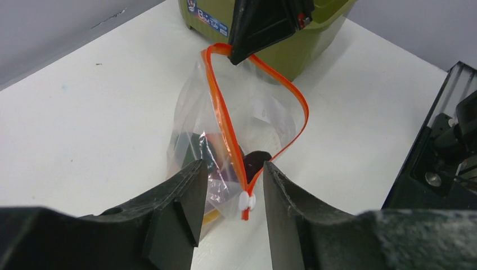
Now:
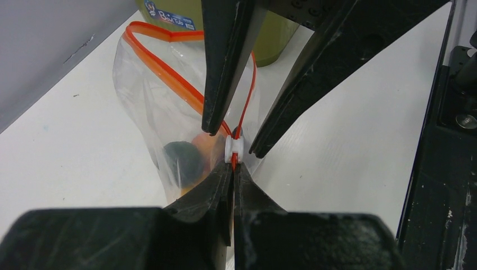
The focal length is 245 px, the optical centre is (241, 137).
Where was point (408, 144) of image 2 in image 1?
[383, 186]
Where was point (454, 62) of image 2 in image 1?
[436, 127]
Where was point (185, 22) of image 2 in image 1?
[220, 27]
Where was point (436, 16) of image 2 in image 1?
[432, 81]
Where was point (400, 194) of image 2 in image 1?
hidden
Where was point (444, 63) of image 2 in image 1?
[428, 125]
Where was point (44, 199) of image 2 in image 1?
[52, 156]
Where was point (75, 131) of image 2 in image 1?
[92, 99]
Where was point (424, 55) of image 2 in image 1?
[414, 113]
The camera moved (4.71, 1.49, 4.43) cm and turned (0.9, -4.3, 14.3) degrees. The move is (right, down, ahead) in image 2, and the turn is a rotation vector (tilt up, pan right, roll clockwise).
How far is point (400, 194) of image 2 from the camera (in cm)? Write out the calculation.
Same point in image 1: hidden, so can't triangulate
Depth by eye ≈ 35.3 cm
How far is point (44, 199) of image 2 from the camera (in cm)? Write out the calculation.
Same point in image 1: (52, 156)
Lens distortion: small
With the camera's turn undone = (52, 156) rotated by (-0.9, 4.3, -14.3) degrees = (89, 200)
Shift in x = 89 - 44 = 45 px
Pixels from centre = 89 - 241 = -152 px
Depth = (focal length * move right - pixels from centre * move ahead) / shift = (245 * 4.71 - (-152) * 4.43) / 45 = (1153.95 - (-673.36)) / 45 = 1827.31 / 45 = 40.6 cm
